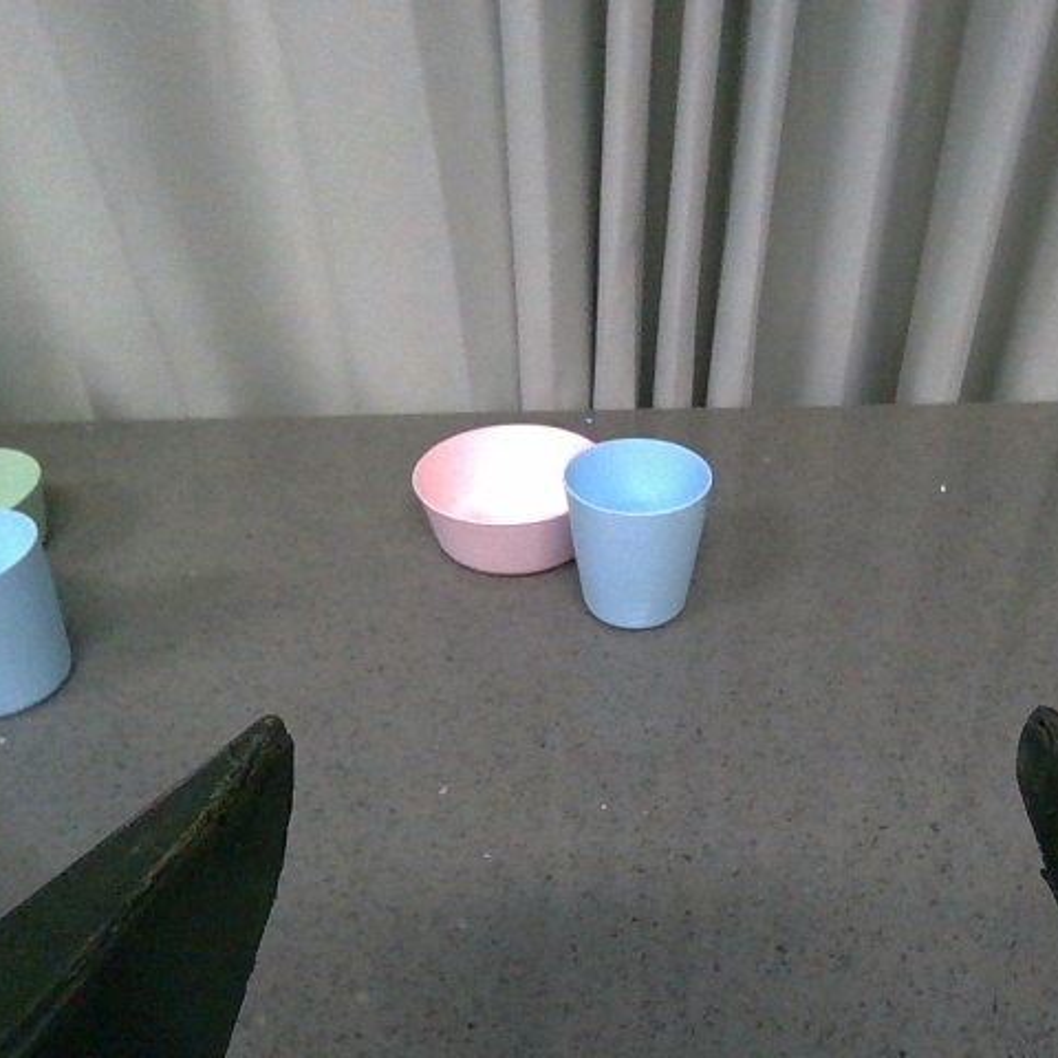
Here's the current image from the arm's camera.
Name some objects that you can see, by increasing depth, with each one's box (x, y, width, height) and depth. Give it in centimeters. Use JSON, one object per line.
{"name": "blue cup", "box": [564, 439, 148, 191], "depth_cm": 49.4}
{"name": "pink bowl", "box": [412, 423, 181, 152], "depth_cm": 58.3}

